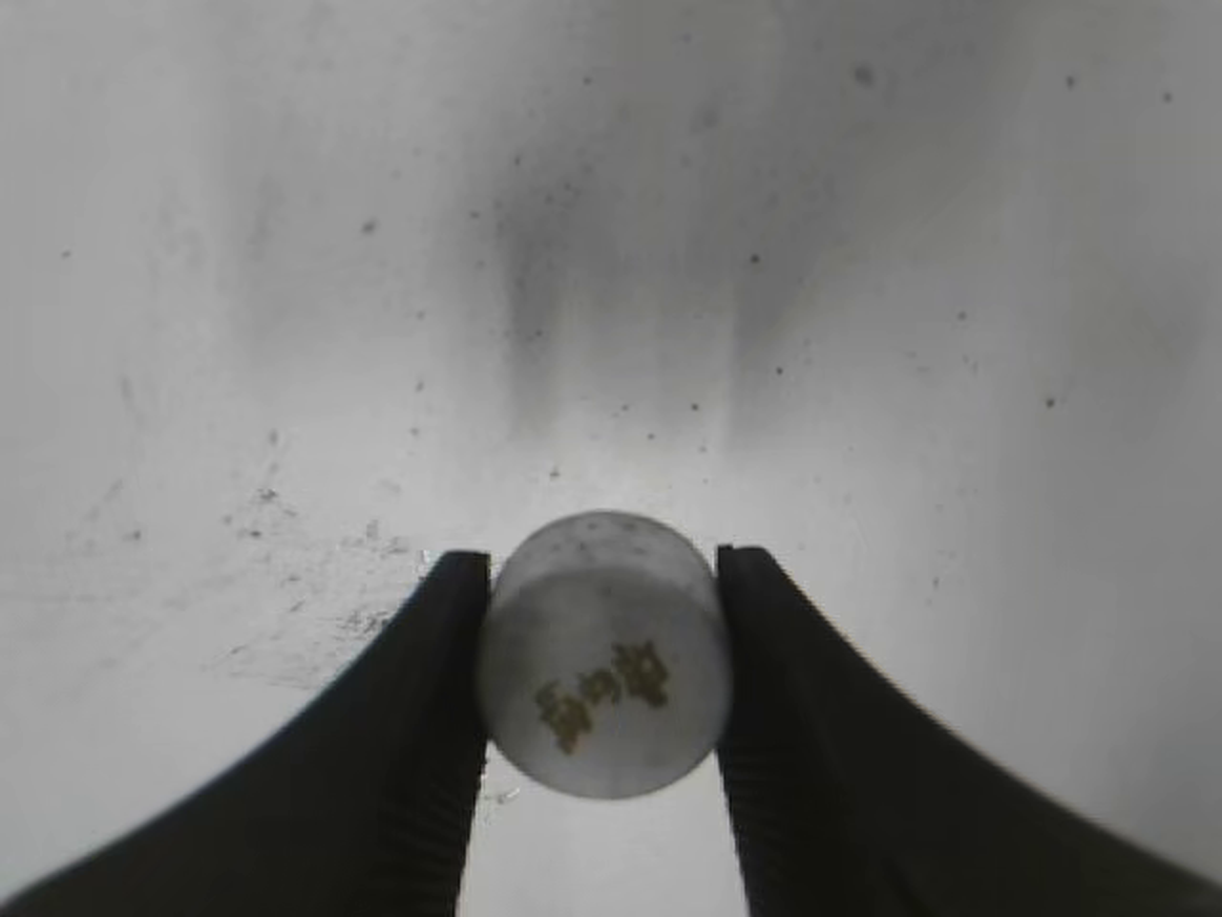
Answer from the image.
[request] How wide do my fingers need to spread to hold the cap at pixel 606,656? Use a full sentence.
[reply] The breadth of the cap at pixel 606,656 is about 28 mm.
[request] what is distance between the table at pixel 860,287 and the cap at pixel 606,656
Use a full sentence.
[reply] The vector from the table at pixel 860,287 to the cap at pixel 606,656 has a length of 70 mm.
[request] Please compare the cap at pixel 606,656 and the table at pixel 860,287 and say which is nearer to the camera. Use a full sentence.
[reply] When the cap at pixel 606,656 and the table at pixel 860,287 are compared by distance to the camera, the closer is the cap.
